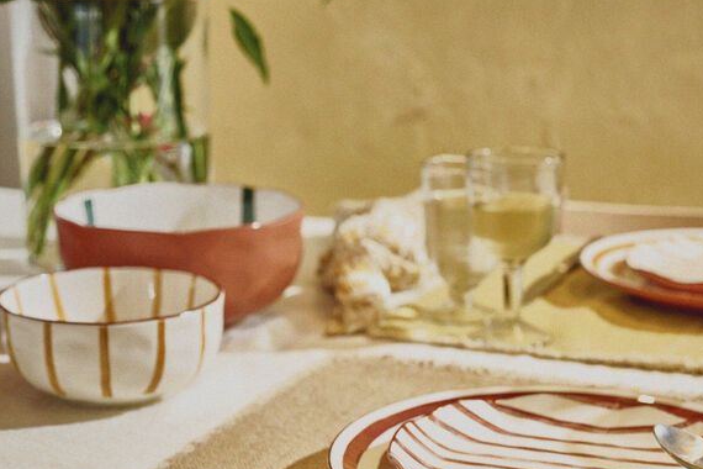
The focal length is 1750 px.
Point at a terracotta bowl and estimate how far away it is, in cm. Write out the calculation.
Pixel: (190, 235)
Edges: (54, 217), (299, 249)
Size in the image = √((299 - 54)² + (249 - 217)²) = 247 px
Real size ≈ 19.9 cm
Distance = focal length × real size / size in the image = 1750 × 19.9 / 247 = 141.0 cm
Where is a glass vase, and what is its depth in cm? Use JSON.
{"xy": [107, 98], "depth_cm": 151.4}
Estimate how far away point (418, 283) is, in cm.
154.1
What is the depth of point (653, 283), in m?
1.49
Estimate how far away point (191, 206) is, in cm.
152.9
